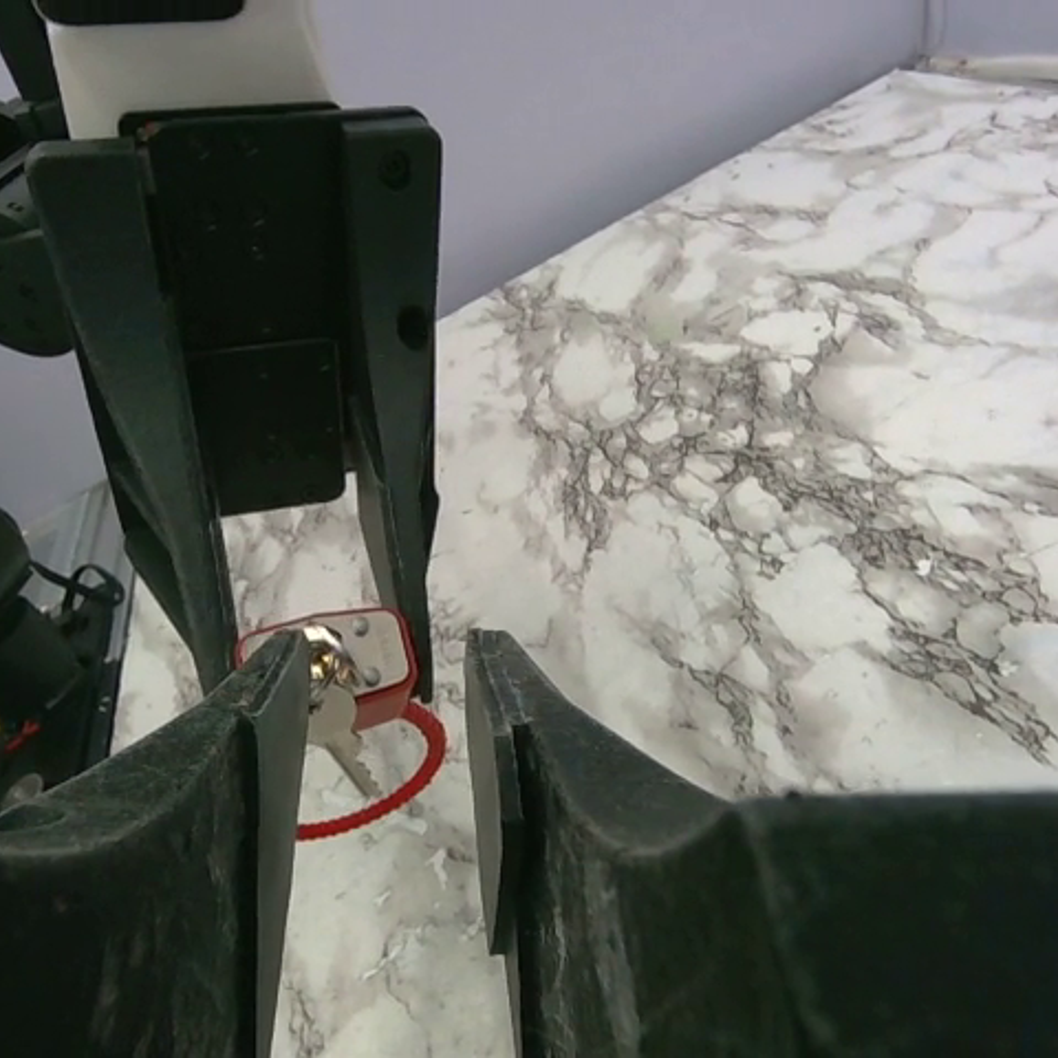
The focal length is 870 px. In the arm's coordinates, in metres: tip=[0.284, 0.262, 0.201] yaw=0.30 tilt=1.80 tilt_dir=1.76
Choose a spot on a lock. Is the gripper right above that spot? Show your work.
Lock: at (386, 646)
Spot straight below the gripper: below the picture
Error right in the picture ~ -0.006 m
Error up in the picture ~ 0.013 m
Picture right, in the arm's axes = (cos(yaw), sin(yaw)) = (cos(0.30), sin(0.30)) = (0.955, 0.296)
Picture up, in the arm's axes = (-sin(yaw), cos(yaw)) = (-0.296, 0.955)
Move = error right * picture right + error up * picture up = -0.006 * (0.955, 0.296) + 0.013 * (-0.296, 0.955) = (-0.010, 0.011) m
Target = tip + move = (0.284, 0.262) + (-0.010, 0.011) = (0.274, 0.273) m
Length of the move = sqrt((-0.010)**2 + 0.011**2) = 0.015 m
Lined up (within 0.02 m)? 0.015 < 0.02, so yes
